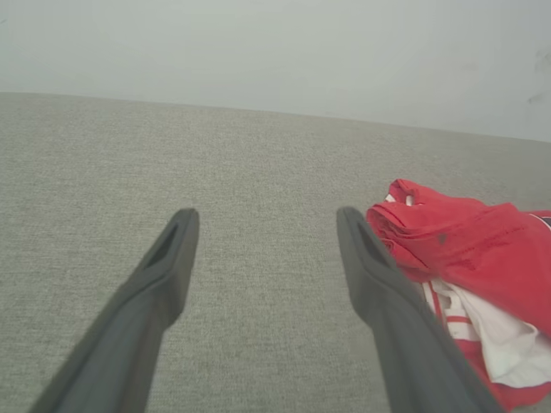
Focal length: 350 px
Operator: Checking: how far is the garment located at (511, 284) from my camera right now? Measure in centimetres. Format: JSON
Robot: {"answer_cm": 21.7}
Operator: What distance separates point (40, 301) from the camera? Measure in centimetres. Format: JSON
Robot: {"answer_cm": 19.9}
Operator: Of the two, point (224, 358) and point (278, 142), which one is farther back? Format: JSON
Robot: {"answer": "point (278, 142)"}
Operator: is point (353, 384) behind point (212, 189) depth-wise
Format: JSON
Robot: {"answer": false}
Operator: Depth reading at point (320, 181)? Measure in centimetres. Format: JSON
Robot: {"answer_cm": 33.6}
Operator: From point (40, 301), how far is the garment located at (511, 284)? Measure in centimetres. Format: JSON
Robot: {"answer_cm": 28.1}
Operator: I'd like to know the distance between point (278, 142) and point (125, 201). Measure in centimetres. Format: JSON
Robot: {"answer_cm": 18.5}
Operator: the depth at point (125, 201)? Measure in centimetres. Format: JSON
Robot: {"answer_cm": 27.3}
